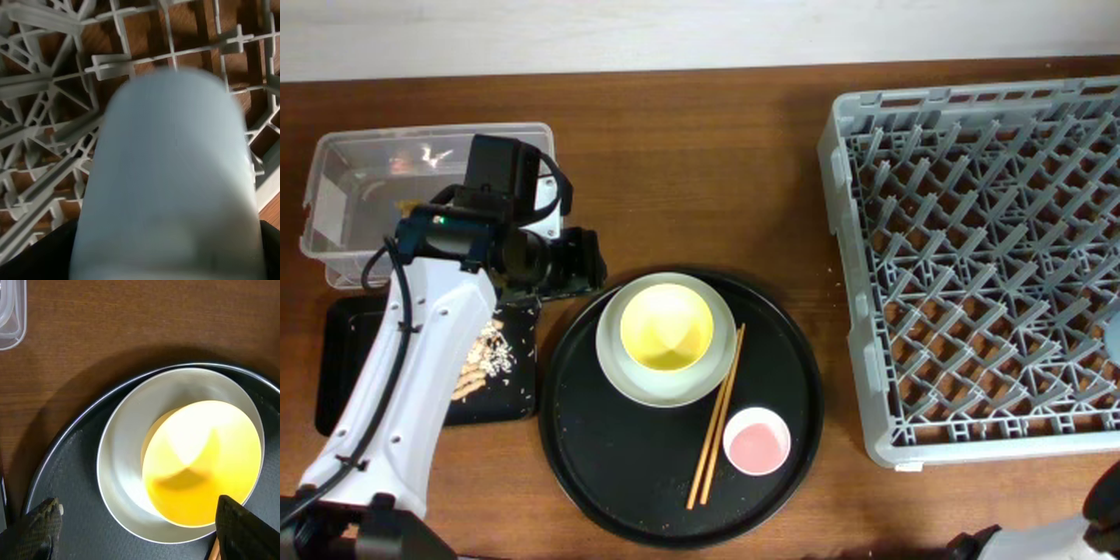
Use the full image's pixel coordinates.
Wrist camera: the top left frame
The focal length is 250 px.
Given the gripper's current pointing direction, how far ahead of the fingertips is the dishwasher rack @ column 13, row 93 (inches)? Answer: The dishwasher rack @ column 13, row 93 is 5.8 inches ahead.
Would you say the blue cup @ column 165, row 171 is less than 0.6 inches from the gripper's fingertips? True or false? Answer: False.
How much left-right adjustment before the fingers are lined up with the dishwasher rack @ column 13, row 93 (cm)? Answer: Around 13.8 centimeters to the left.
